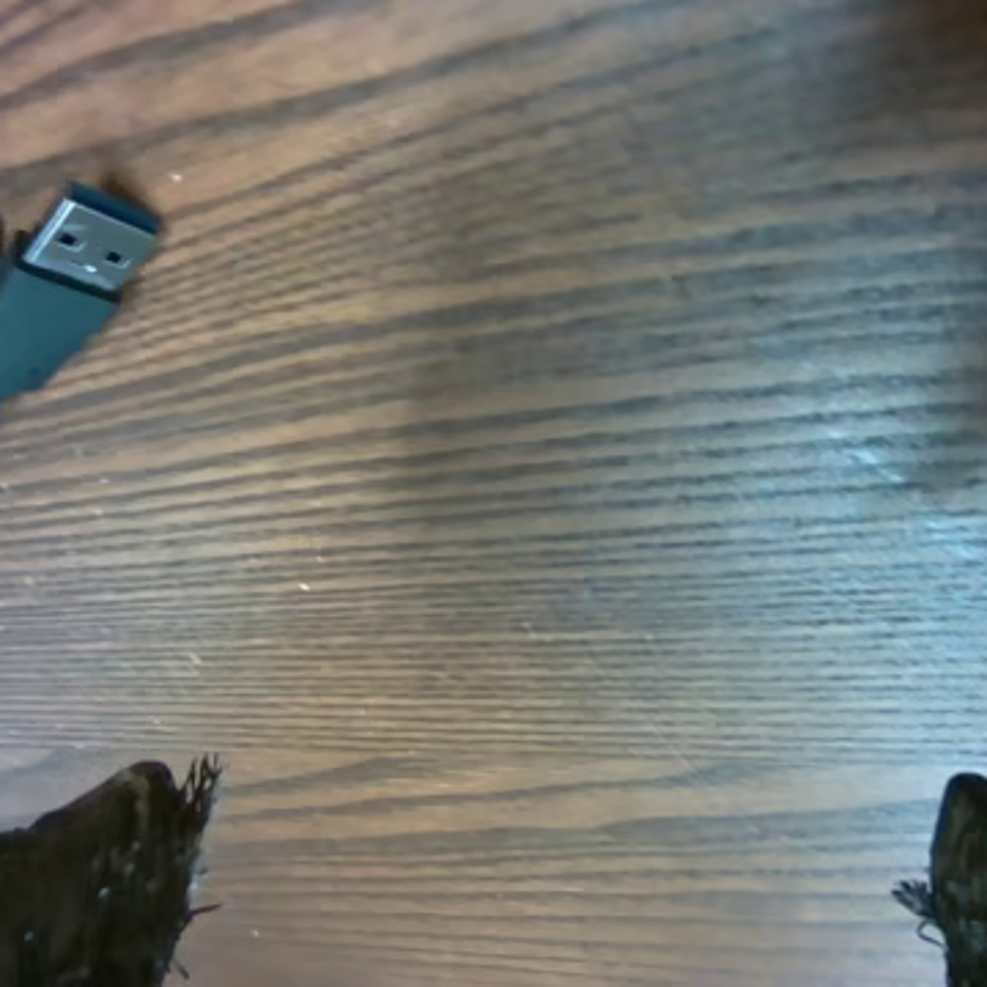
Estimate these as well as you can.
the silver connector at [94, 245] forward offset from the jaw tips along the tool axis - 5.2 cm
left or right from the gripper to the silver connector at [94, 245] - left
